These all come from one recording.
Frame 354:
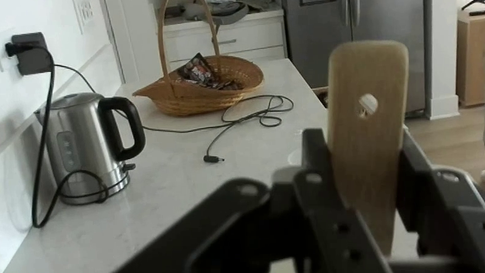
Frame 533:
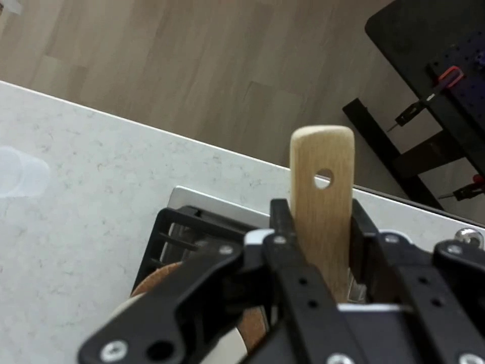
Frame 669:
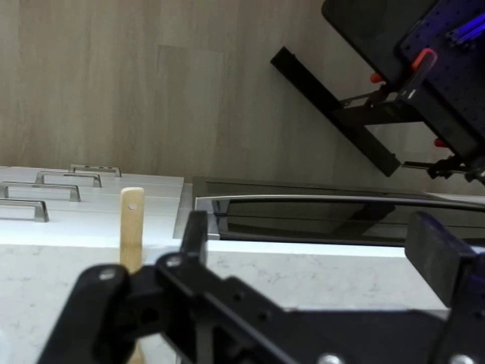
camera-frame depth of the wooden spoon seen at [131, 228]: 16.2 in
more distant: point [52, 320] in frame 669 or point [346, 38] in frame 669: point [346, 38] in frame 669
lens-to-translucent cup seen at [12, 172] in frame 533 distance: 22.2 in
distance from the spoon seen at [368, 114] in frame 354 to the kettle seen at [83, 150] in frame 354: 30.8 in
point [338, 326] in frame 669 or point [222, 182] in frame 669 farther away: point [222, 182] in frame 669
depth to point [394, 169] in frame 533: 52.5 in
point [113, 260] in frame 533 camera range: 20.9 in
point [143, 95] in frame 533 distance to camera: 62.3 in
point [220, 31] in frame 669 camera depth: 52.2 in
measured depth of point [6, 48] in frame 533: 65.5 in
